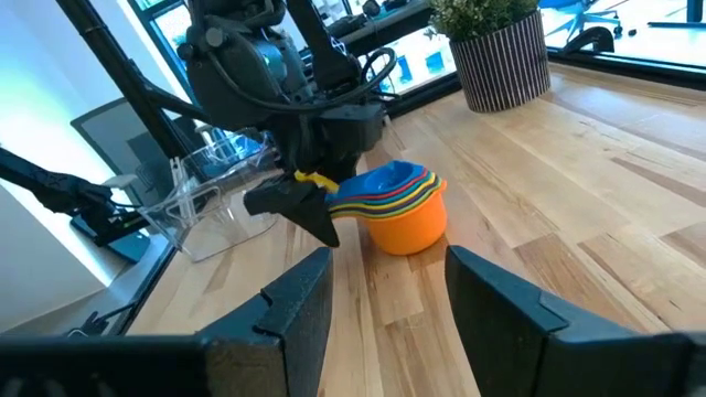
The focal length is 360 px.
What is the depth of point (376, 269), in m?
0.356
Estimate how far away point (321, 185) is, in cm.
33.4
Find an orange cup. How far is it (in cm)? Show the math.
Position in the image: (405, 233)
Opposite edges: (375, 243), (445, 209)
Size in pixels = sqrt((445 - 375)**2 + (243 - 209)**2) = 78 px
Real size ~ 7.7 cm
Depth = focal length * real size / size in pixels = 360 * 7.7 / 78 = 35.5 cm
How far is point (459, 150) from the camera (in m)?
0.501
